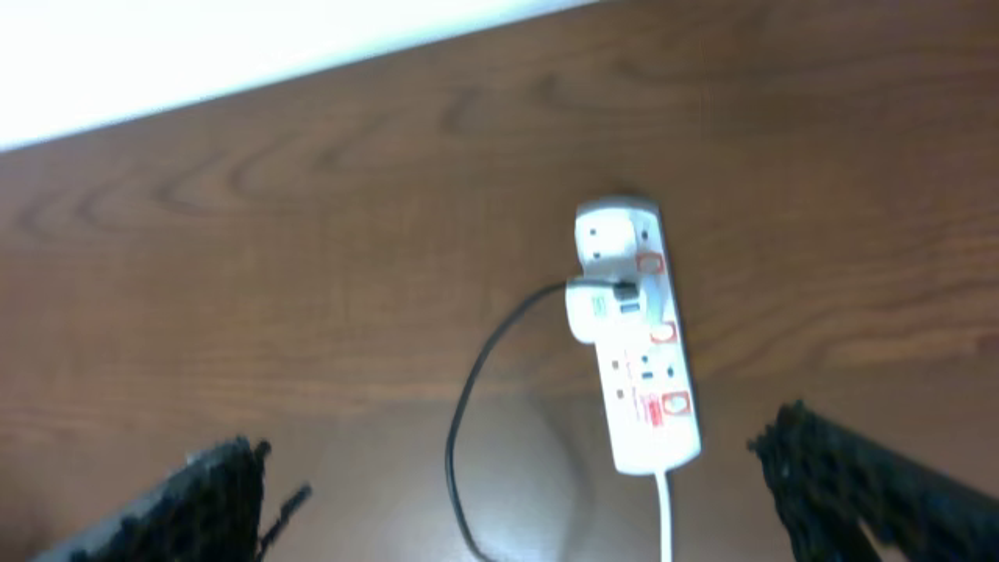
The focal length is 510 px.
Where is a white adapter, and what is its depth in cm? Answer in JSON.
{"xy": [622, 319], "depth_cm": 36.9}
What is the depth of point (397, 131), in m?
0.502
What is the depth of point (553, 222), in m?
0.451
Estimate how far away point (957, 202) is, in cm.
38.3
